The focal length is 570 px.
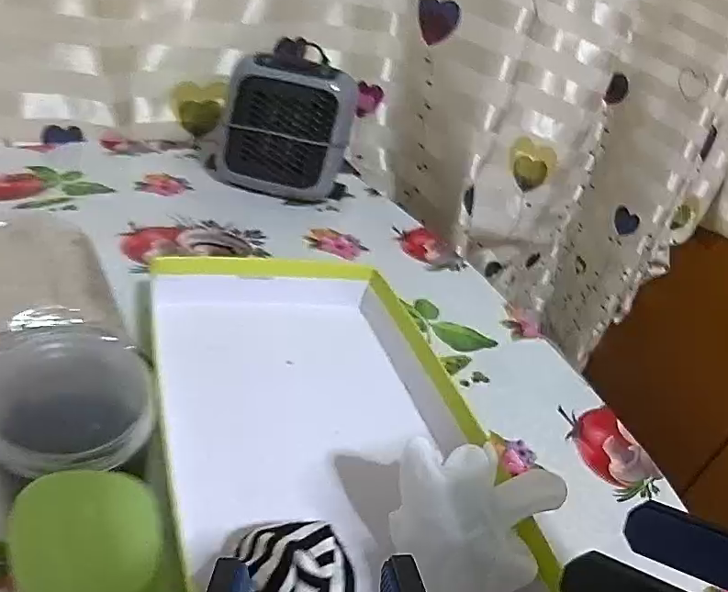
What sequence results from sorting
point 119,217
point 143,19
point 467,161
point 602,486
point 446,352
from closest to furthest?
point 602,486 → point 446,352 → point 119,217 → point 143,19 → point 467,161

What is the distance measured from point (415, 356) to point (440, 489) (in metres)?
0.131

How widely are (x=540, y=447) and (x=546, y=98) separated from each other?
0.525 m

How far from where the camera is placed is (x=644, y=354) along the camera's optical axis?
98.3cm

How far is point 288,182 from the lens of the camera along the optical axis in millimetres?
527

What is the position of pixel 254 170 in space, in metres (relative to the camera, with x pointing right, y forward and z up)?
(-0.100, 0.523, 0.122)

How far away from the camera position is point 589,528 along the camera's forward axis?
11.22 inches

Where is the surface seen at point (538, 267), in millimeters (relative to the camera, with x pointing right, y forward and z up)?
(324, 1026, 63)

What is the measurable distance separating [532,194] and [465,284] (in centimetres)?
36.0

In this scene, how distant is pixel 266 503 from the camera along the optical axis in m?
0.237

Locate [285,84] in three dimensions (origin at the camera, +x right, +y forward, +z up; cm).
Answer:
(-6.6, 48.3, 19.3)

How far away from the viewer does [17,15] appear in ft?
1.389

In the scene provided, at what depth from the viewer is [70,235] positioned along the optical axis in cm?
27.9

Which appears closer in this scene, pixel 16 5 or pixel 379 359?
pixel 379 359

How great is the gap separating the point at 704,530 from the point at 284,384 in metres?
0.226

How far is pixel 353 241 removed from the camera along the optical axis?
501 millimetres

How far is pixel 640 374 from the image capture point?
38.94 inches

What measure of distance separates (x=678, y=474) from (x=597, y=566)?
3.243ft

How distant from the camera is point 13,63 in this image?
0.455 meters

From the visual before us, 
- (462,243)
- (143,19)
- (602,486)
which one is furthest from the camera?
(462,243)

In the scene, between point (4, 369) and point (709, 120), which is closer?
point (4, 369)

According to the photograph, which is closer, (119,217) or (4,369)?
(4,369)

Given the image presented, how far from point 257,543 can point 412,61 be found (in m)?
0.609
